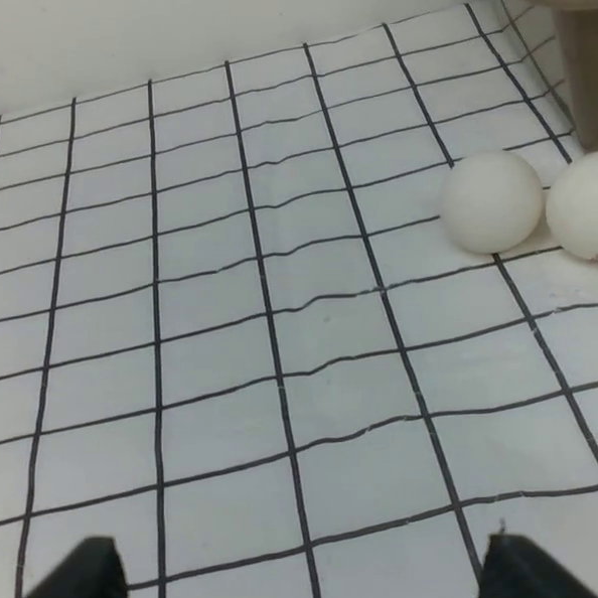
Let me know whether the plain ball at (x=493, y=197) exceeds 0.09 meters in width. Write 1 for yes and 0 for no.
Answer:
0
What's the distance to the plain ball at (x=493, y=197) from the camera position?
Answer:
0.354 meters
